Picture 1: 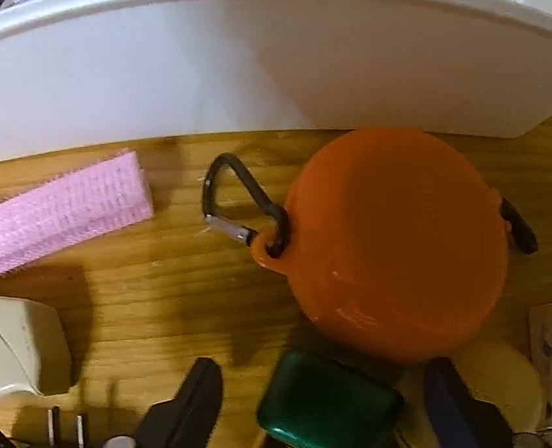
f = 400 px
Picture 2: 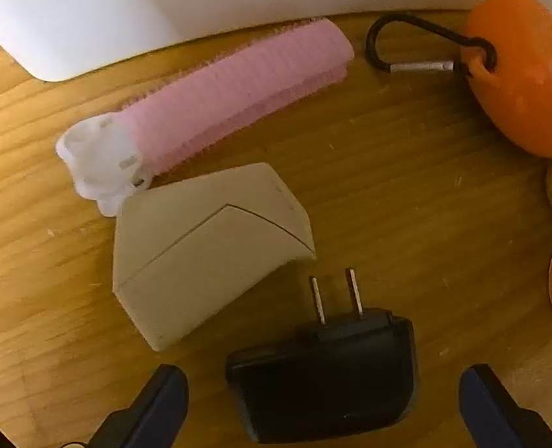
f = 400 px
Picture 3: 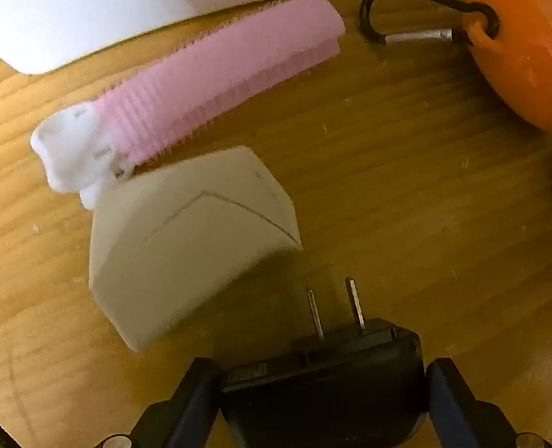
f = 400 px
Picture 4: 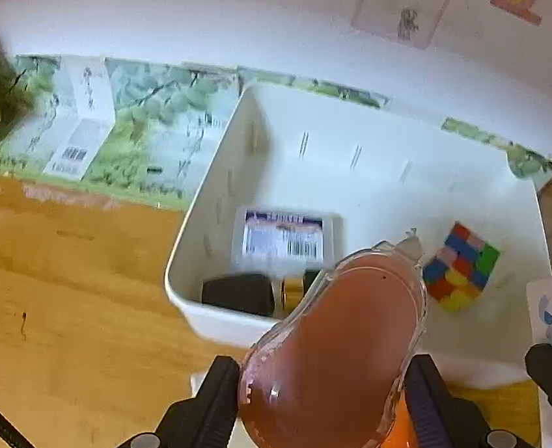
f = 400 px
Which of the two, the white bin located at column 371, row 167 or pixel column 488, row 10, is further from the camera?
white bin located at column 371, row 167

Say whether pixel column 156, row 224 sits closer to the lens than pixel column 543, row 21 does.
No

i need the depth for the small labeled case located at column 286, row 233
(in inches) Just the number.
13.4

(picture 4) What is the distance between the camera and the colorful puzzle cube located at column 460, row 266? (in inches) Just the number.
12.5

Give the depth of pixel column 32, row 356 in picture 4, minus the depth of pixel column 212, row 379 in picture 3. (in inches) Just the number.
7.3

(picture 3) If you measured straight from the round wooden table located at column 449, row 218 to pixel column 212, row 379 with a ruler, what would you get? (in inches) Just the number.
3.7

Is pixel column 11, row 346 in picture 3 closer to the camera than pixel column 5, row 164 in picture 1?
Yes

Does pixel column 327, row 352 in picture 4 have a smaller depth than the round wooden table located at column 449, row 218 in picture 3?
Yes

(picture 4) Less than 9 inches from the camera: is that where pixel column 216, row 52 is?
No

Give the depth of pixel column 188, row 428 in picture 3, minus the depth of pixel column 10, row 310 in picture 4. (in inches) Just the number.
-8.9

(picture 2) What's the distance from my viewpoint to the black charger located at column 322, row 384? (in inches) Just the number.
4.2

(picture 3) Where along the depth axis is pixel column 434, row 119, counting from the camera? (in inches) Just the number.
5.4

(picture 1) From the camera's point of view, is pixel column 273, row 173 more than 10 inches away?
No

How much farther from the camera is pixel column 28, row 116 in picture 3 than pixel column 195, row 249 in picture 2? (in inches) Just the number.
0.8

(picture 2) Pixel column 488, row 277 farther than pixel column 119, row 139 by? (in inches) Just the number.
1.3

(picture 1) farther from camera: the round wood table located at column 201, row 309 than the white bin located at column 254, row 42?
Yes

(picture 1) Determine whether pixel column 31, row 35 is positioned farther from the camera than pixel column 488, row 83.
No

